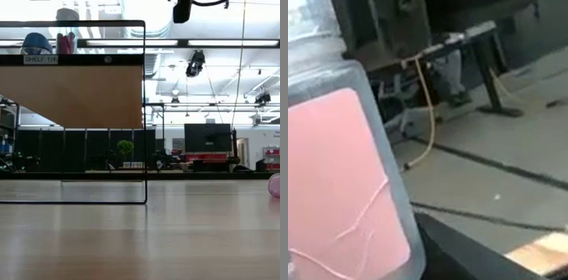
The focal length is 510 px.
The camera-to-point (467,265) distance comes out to 8.4 centimeters.
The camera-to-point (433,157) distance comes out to 415.0 centimeters.
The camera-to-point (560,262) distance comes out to 73.3 centimeters.
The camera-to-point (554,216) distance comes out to 269.4 centimeters.
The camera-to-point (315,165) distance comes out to 8.1 centimeters.
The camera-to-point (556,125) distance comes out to 400.0 centimeters.
